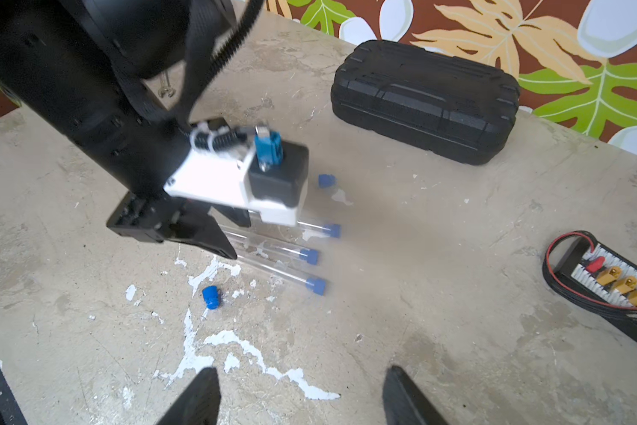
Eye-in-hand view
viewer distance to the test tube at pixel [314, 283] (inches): 13
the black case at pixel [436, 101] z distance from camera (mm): 381
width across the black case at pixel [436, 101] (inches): 6
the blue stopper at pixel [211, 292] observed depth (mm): 310
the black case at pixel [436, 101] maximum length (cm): 24
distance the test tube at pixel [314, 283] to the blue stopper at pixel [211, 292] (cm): 11
